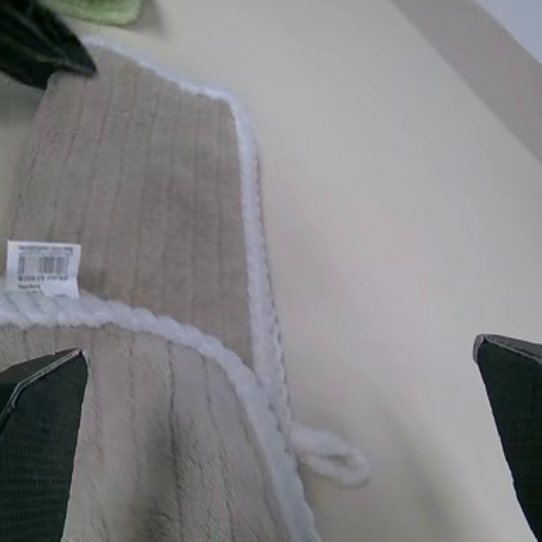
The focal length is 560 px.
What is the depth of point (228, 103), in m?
0.320
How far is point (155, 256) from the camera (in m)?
0.225
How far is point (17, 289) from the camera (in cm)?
16.0
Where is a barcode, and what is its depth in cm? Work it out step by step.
Position in the image: (45, 266)
Edges: (19, 268), (66, 268)
Size in the image = 66 - 19 = 47 px
True size ≈ 1.5 cm
Depth = focal length · true size / size in the image = 560 · 1.5 / 47 = 17.9 cm
